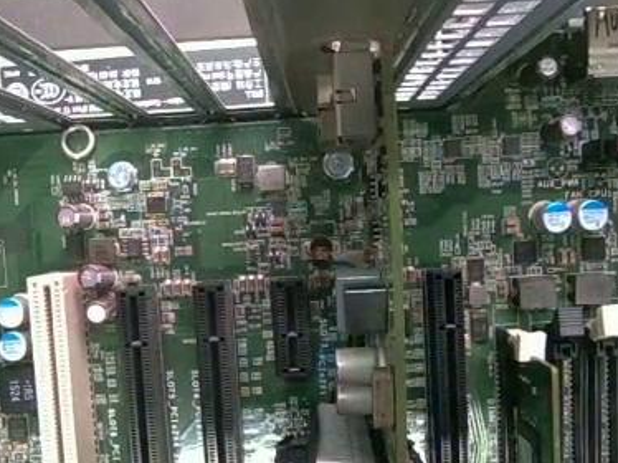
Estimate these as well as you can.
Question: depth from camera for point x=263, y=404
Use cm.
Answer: about 17.8 centimetres

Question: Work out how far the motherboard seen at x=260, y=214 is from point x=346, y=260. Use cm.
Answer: about 2.6 centimetres

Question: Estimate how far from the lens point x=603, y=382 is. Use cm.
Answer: about 17.4 centimetres

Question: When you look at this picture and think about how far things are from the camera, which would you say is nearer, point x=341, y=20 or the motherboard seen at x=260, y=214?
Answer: point x=341, y=20

